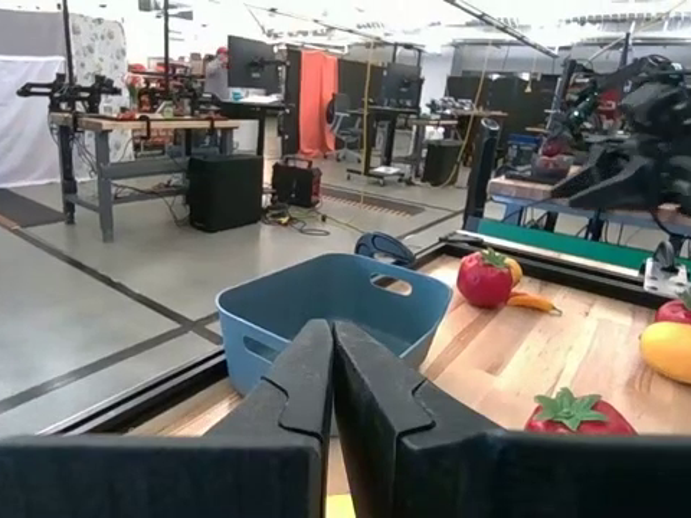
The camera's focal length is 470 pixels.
how far is the blue bin at (323, 288) in front of gripper along the direction its pointing
Answer in mm.
=> 370 mm
How far is the tomato at (566, 416) from the end effector fingertips, in mm?
=> 263 mm
